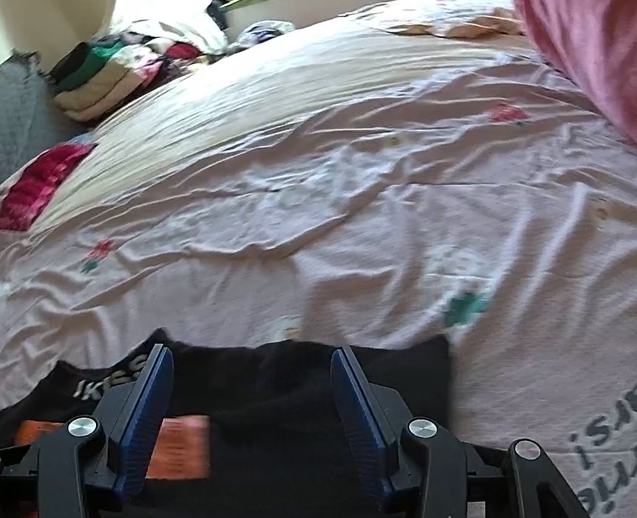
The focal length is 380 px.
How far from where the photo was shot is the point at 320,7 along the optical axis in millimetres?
2247

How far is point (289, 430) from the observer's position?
20.8cm

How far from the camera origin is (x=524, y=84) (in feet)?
1.402

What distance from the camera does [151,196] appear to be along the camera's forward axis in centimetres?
54.9

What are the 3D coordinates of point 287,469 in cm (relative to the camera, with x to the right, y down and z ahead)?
(-1.3, 12.0, 19.0)

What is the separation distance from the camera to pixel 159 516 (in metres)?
0.178

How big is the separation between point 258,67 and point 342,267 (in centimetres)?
95.7

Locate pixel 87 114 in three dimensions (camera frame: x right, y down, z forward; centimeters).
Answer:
(-115.0, -76.1, 155.2)

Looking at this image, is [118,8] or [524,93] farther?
[118,8]

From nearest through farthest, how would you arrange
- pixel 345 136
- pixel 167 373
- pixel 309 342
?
pixel 167 373 → pixel 309 342 → pixel 345 136

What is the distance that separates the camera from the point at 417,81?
1.801ft

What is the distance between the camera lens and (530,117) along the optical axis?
386mm

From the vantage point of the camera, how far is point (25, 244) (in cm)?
61.8

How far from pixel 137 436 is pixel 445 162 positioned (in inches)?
14.69

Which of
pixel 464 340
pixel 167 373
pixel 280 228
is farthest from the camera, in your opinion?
pixel 280 228

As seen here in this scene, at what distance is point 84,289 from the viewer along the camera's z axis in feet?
1.430

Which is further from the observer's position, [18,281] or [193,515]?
[18,281]

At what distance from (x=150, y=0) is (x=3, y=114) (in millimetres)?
1282

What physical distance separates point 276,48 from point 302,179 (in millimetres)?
984

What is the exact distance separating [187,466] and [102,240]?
0.438 meters

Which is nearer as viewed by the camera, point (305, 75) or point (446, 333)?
point (446, 333)

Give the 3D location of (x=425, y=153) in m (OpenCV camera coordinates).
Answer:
(0.119, -0.113, 0.386)

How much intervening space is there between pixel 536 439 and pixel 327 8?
2808 millimetres
